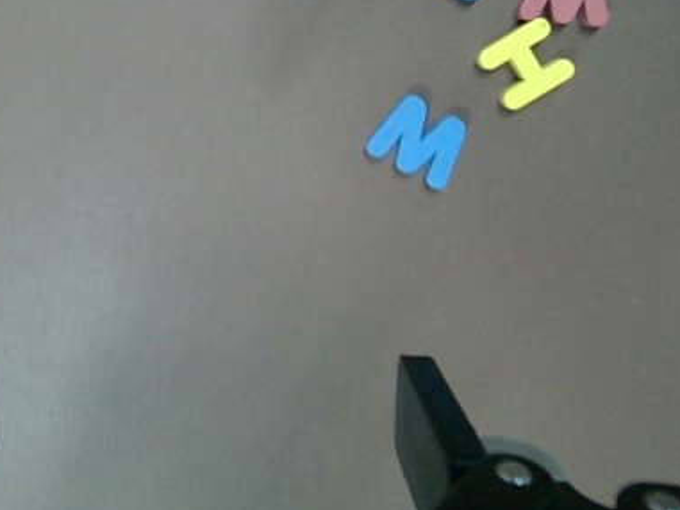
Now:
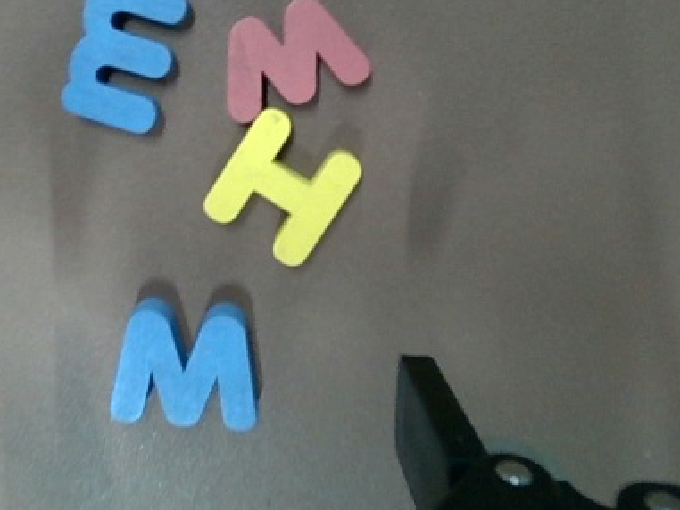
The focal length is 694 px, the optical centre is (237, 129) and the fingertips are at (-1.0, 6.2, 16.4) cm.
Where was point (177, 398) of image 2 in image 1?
[408, 154]
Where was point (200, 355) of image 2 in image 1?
[435, 136]
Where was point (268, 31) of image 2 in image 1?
out of view
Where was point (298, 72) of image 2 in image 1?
[568, 5]
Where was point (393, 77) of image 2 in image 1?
[613, 32]
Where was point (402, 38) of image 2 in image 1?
[632, 13]
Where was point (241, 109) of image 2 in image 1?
[528, 11]
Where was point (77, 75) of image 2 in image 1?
out of view
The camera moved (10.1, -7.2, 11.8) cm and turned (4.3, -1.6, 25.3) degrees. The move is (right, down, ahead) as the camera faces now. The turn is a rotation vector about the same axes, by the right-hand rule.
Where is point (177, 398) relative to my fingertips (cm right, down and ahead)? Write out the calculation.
In image 1: (408, 154)
Lens distortion: small
Without the rotation = (408, 154) rotated by (-4.3, 1.6, -25.3) degrees = (434, 124)
Parallax in y = 124 - 398 = -274 px
Pixels from centre = 124 - 129 = -5 px
Depth = (focal length · move down - pixels from centre · move ahead) / parallax = (694 · (-7.2) - (-5) · 11.8) / (-274) = (-4996.8 - (-59)) / (-274) = -4937.8 / (-274) = 18.0 cm
Right of the camera = (x - centre x) · depth / focal length = (177 - 237) · 18.0 / 694 = -1.6 cm
Down from the camera = (y - centre y) · depth / focal length = (398 - 129) · 18.0 / 694 = 7.0 cm
From the fingertips = (right, down, depth) - fingertips = (-1.6, 7.0, 18.0) - (-1.0, 6.2, 16.4) = (-0.6, 0.8, 1.6) cm
If I closed now, would that point be between the fingertips? maybe
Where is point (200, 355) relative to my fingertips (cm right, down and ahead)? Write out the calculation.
In image 1: (435, 136)
Lens distortion: small
Without the rotation = (435, 136) rotated by (-4.3, 1.6, -25.3) degrees = (450, 96)
Parallax in y = 96 - 355 = -259 px
Pixels from centre = 96 - 129 = -33 px
Depth = (focal length · move down - pixels from centre · move ahead) / parallax = (694 · (-7.2) - (-33) · 11.8) / (-259) = (-4996.8 - (-389.4)) / (-259) = -4607.4 / (-259) = 17.8 cm
Right of the camera = (x - centre x) · depth / focal length = (200 - 237) · 17.8 / 694 = -0.9 cm
Down from the camera = (y - centre y) · depth / focal length = (355 - 129) · 17.8 / 694 = 5.8 cm
From the fingertips = (right, down, depth) - fingertips = (-0.9, 5.8, 17.8) - (-1.0, 6.2, 16.4) = (0.1, -0.4, 1.4) cm
If I closed now, would that point be between the fingertips? maybe
